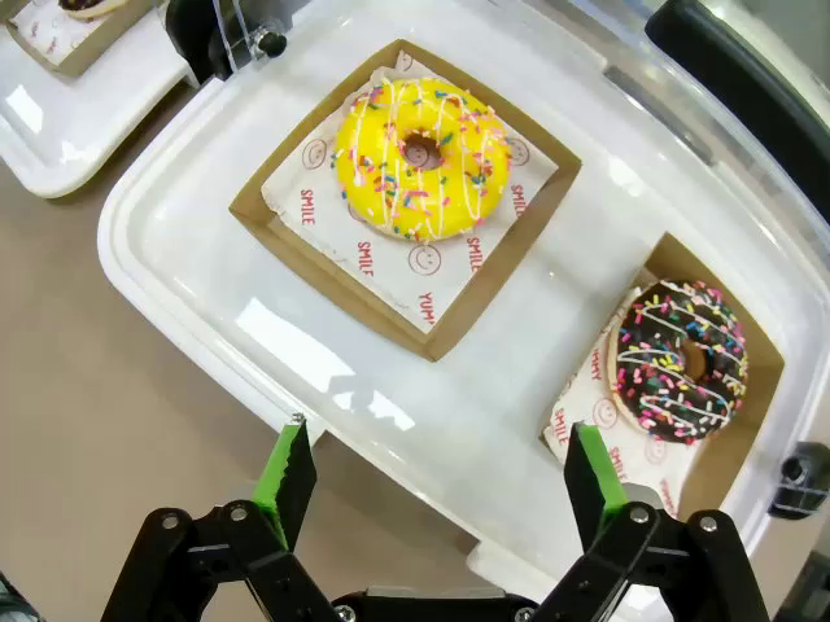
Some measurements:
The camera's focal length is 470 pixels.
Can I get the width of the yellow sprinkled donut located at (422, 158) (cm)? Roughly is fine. 9
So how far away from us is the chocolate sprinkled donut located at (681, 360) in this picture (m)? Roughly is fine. 0.23
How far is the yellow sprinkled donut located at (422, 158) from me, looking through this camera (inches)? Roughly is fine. 9
